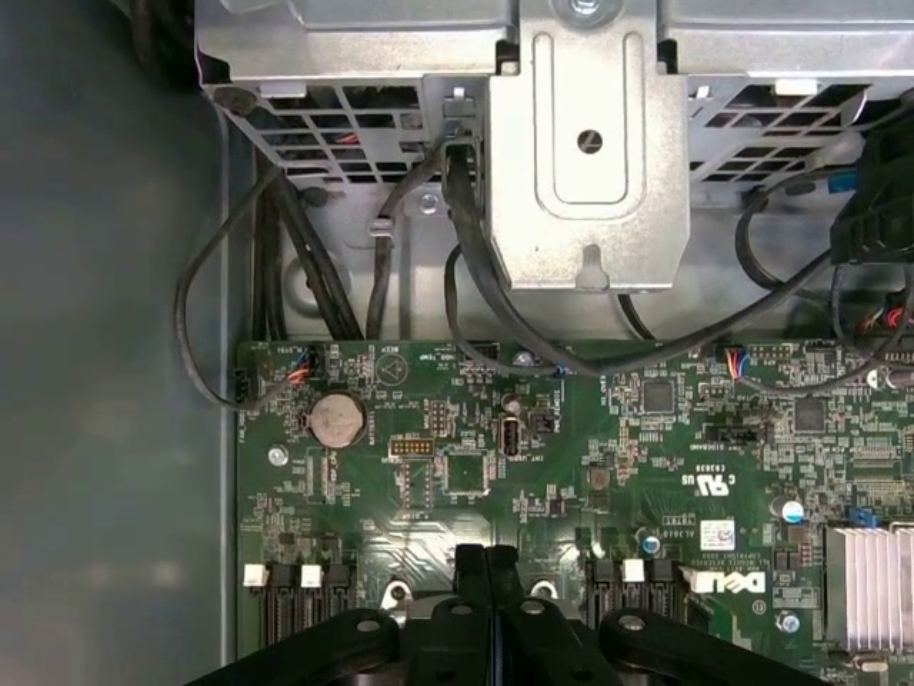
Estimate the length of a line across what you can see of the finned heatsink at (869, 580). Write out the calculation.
Real size ≈ 4.5 cm
Edges: (869, 529), (869, 650)
Apparent size = 650 - 529 = 121 px
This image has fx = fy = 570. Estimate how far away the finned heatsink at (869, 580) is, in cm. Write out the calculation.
Distance from the camera = focal length × real size / apparent size = 570 × 4.5 / 121 = 21.2 cm
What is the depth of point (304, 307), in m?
0.235
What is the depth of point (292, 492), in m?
0.217
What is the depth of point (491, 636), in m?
0.105
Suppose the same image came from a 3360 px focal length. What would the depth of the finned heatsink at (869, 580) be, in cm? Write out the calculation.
Distance from the camera = focal length × real size / apparent size = 3360 × 4.5 / 121 = 125.0 cm
